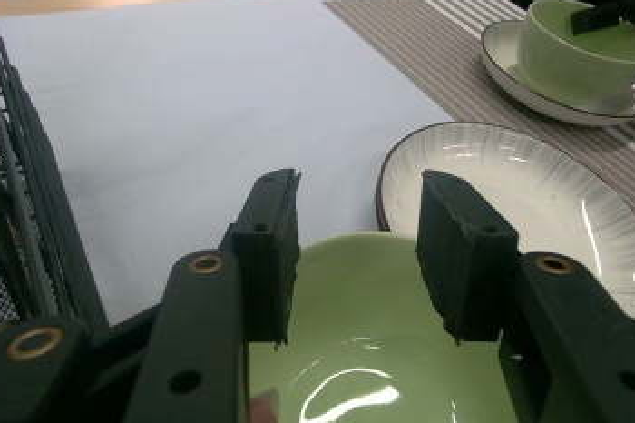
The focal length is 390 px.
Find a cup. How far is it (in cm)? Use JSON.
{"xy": [576, 68], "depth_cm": 35.2}
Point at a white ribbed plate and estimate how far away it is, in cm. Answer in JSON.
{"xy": [572, 218], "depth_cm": 28.4}
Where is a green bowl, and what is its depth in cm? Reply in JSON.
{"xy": [369, 367], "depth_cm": 18.6}
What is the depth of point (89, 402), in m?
0.058
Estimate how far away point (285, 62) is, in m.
0.382
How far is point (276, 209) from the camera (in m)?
0.087
